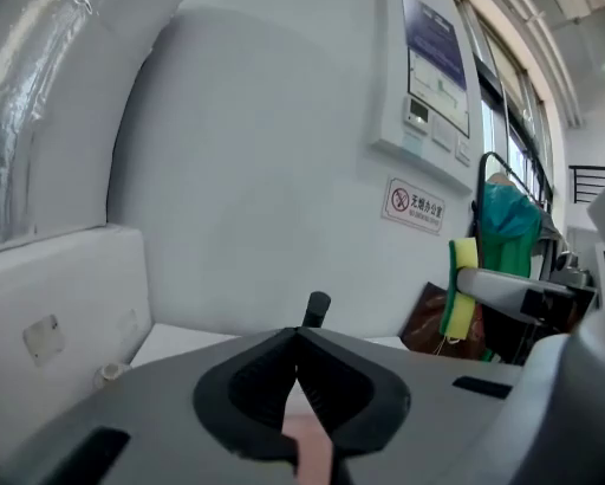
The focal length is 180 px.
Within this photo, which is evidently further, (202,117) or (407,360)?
(202,117)

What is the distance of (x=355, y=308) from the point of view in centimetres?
48.3

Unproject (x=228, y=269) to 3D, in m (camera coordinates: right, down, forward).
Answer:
(-0.168, 0.061, 0.385)

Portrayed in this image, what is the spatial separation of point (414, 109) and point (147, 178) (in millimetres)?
677

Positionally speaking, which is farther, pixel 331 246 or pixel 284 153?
pixel 331 246

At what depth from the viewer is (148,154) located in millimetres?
296

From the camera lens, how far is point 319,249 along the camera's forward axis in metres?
0.43

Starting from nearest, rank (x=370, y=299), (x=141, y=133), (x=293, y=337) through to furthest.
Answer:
(x=293, y=337), (x=141, y=133), (x=370, y=299)

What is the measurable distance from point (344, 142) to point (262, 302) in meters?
0.44

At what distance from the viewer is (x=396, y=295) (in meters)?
0.51

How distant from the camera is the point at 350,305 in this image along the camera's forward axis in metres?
0.48

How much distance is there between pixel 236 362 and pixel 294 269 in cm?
36.0

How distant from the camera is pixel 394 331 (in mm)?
537

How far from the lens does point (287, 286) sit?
42.6 centimetres

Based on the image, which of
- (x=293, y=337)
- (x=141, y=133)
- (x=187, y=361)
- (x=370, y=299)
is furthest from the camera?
(x=370, y=299)

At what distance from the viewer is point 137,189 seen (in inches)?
11.91

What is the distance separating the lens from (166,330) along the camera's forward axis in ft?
1.05

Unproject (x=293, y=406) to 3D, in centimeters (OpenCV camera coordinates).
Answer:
(-1.5, 36.8, 31.7)

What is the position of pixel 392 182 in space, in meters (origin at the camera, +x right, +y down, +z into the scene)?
(0.248, -0.163, 0.449)

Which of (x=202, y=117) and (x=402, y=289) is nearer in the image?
(x=202, y=117)

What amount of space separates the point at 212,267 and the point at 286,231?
0.627ft

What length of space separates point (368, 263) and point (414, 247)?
17.2 cm

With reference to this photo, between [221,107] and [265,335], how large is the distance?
0.45m
